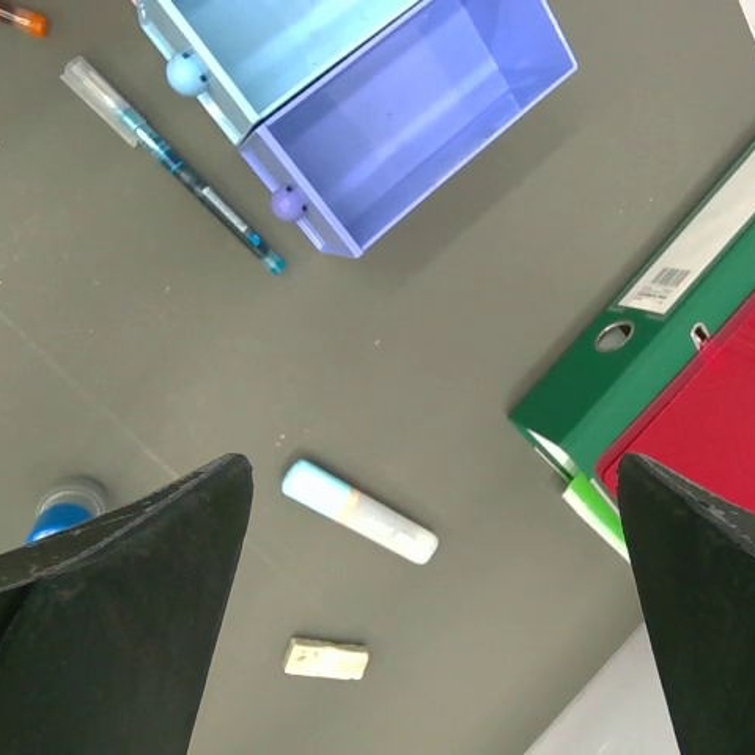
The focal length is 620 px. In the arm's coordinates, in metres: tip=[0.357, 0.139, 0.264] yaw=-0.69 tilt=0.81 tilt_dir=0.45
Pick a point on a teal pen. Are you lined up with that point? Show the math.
Teal pen: pixel (79, 77)
Going straight down, the gripper lands at: (268, 356)
Error right in the picture ~ -0.090 m
Error up in the picture ~ 0.145 m
Picture right, in the arm's axes = (cos(yaw), sin(yaw)) = (cos(-0.69), sin(-0.69)) = (0.771, -0.637)
Picture up, in the arm's axes = (-sin(yaw), cos(yaw)) = (0.637, 0.771)
Move = error right * picture right + error up * picture up = -0.090 * (0.771, -0.637) + 0.145 * (0.637, 0.771) = (0.023, 0.169) m
Goal = tip + move = (0.357, 0.139) + (0.023, 0.169) = (0.380, 0.308) m
Distance to move = sqrt(0.023**2 + 0.169**2) = 0.171 m
Lined up (within 0.02 m)? 0.171 >= 0.02, so no
